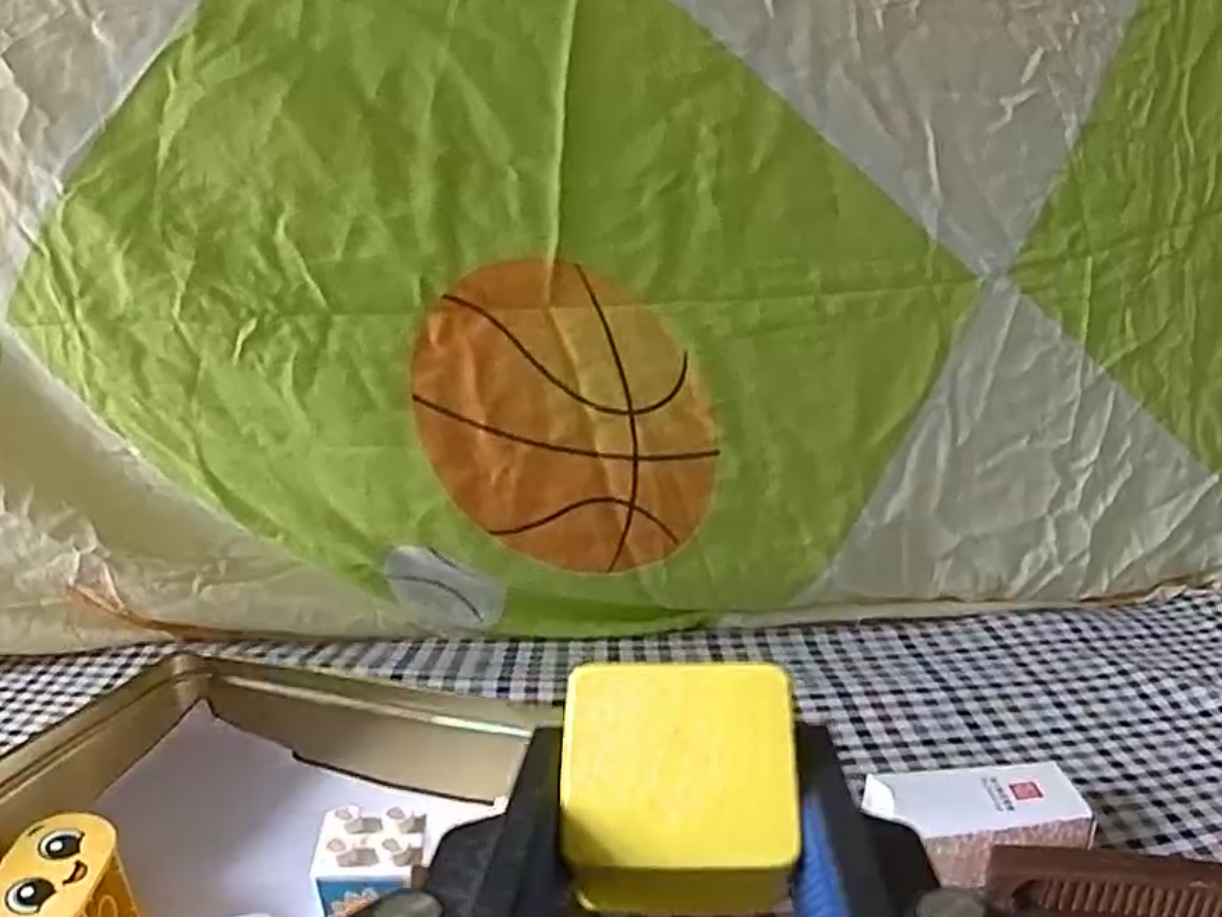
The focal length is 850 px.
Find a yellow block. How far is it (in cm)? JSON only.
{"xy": [679, 769], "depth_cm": 10.5}
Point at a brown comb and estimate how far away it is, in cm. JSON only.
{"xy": [1129, 895], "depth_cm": 23.3}
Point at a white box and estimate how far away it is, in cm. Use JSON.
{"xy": [983, 797], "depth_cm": 28.1}
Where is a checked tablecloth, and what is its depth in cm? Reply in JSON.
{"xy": [1192, 742], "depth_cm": 35.8}
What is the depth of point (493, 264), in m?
0.388
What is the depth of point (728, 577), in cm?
46.2
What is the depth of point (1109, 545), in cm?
50.9
